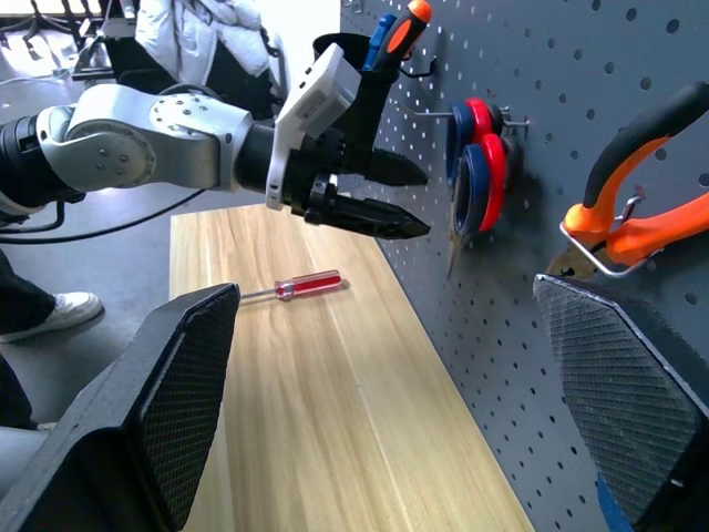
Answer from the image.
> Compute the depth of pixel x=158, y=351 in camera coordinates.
Around 6.8 centimetres.
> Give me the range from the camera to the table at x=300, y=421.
Its depth is about 42.0 centimetres.
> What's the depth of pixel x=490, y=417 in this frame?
Depth: 39.6 centimetres.
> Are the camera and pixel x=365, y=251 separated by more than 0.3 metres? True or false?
true
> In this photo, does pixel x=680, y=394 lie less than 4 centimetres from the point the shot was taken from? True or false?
false
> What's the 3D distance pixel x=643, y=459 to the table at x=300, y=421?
The distance is about 38.4 centimetres.
